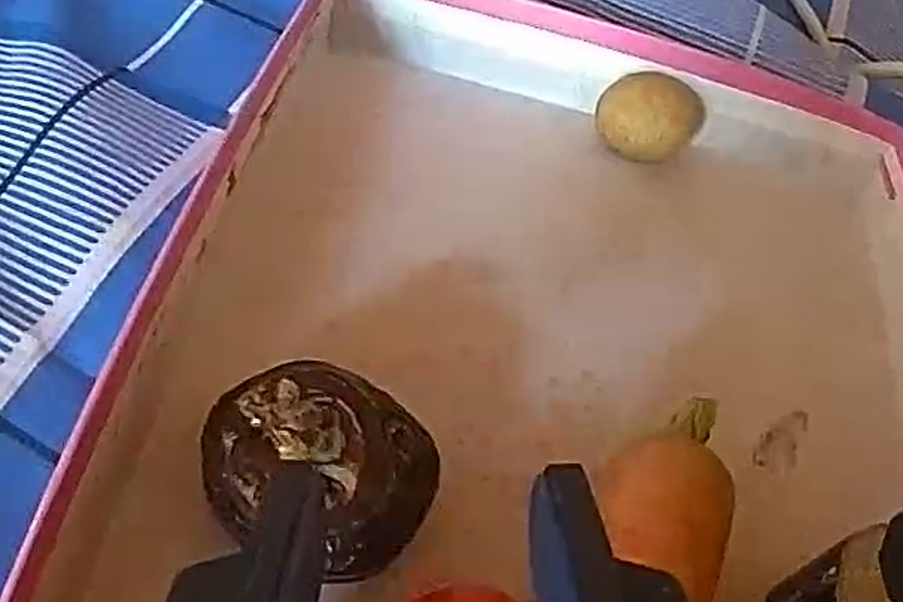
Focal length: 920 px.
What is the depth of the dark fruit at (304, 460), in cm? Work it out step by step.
Actual size ≈ 4.4 cm
Endpoints: (205, 418), (426, 512)
Size in the image = √((426 - 205)² + (512 - 418)²) = 240 px
Distance = focal length · actual size / size in the image = 920 · 4.4 / 240 = 16.9 cm
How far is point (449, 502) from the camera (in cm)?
18.1
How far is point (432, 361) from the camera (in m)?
0.205
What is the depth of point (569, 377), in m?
0.209
